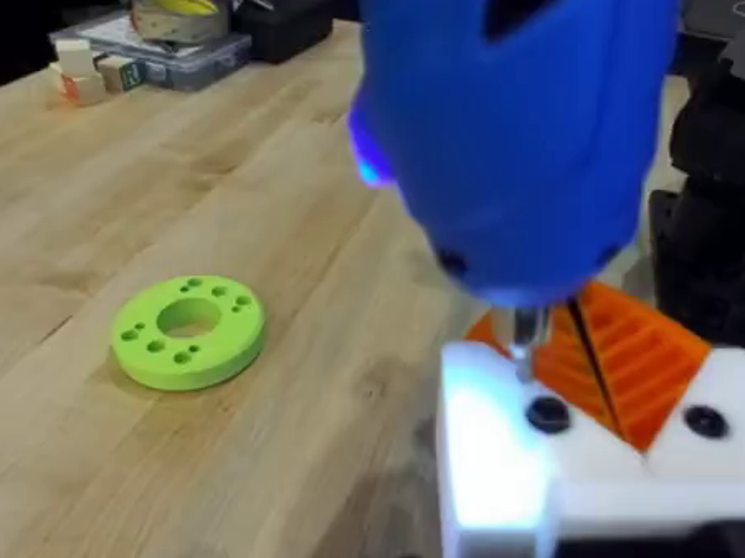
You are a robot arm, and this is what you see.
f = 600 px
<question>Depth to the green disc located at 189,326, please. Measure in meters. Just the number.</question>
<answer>0.386</answer>
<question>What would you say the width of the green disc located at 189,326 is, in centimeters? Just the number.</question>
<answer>8.7</answer>
